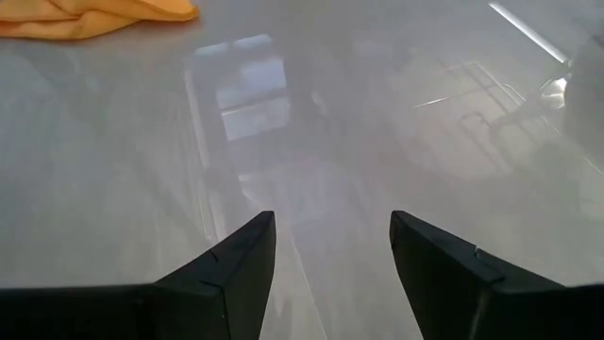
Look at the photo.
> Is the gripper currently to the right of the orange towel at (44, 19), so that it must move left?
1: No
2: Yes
2: Yes
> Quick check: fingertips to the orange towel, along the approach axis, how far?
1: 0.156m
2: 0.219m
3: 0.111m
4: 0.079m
2: 0.219m
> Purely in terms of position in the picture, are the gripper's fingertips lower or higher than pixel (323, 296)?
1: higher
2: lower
1: higher
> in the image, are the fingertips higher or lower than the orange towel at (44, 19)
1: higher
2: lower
2: lower
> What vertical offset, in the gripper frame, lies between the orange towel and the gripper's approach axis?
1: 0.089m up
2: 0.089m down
1: 0.089m up
